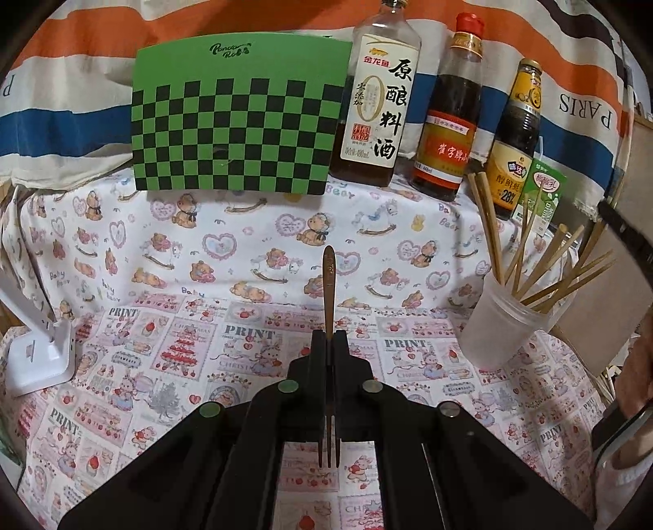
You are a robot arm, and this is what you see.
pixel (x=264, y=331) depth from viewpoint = 255 mm
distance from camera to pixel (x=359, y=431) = 66 mm
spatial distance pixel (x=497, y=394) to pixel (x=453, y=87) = 351 mm
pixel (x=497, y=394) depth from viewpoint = 213 mm
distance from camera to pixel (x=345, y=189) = 225 mm
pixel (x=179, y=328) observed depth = 232 mm
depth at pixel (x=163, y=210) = 205 mm
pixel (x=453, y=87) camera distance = 192 mm
